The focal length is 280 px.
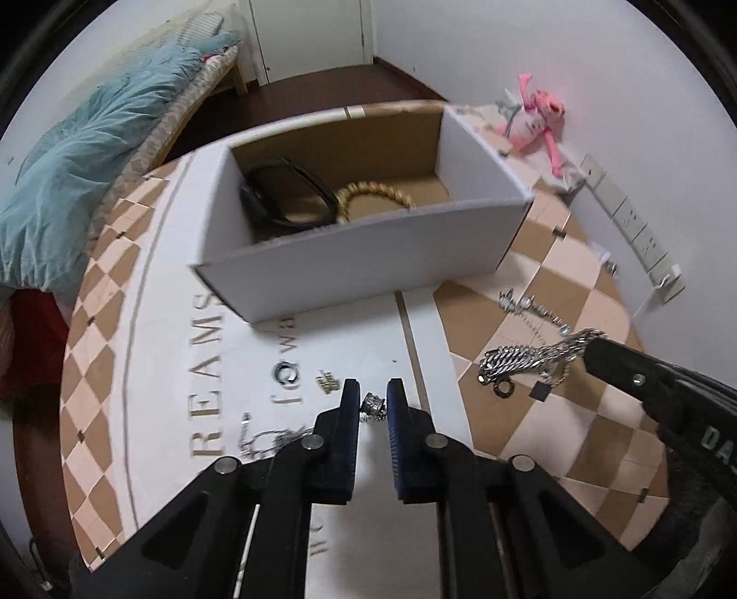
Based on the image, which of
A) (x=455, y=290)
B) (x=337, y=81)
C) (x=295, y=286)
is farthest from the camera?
(x=337, y=81)

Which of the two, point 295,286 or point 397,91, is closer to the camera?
point 295,286

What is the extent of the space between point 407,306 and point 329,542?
0.16 metres

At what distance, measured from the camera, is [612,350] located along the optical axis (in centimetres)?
9.5

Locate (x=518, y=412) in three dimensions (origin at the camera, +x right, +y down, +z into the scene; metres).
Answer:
(0.090, 0.061, 0.149)

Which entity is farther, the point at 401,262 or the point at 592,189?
the point at 592,189

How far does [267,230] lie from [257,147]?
69mm

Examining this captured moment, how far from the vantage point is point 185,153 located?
45.36 inches

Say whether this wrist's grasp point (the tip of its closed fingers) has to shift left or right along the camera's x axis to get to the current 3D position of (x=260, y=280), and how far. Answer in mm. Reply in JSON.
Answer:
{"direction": "left", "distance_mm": 58}

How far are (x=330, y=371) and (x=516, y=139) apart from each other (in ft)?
2.79

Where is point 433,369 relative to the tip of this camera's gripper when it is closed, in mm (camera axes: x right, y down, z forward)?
(37, -2, 33)

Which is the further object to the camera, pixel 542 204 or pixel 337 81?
pixel 337 81

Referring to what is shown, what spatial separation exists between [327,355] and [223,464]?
107 mm

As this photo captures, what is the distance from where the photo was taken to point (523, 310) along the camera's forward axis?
0.585 ft

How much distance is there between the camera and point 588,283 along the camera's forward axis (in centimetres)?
18.5

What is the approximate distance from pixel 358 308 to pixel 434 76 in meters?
1.59

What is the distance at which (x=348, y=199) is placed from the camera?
22.1 cm

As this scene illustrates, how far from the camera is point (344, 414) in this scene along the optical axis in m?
0.10

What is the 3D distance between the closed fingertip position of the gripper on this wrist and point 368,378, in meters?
0.03

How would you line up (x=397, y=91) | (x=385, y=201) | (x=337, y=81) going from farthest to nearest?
(x=337, y=81)
(x=397, y=91)
(x=385, y=201)

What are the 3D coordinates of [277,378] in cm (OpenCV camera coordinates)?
(-5.8, 4.0, 16.4)

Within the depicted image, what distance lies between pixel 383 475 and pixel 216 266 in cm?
14.0

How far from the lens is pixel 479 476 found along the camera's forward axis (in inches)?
2.47

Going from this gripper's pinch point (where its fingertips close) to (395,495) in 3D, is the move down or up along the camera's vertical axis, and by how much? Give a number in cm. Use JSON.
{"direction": "down", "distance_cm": 6.5}

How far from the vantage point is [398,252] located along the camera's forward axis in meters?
0.15

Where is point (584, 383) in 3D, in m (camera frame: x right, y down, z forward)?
(0.149, 0.049, 0.152)

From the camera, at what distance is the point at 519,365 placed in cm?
15.5
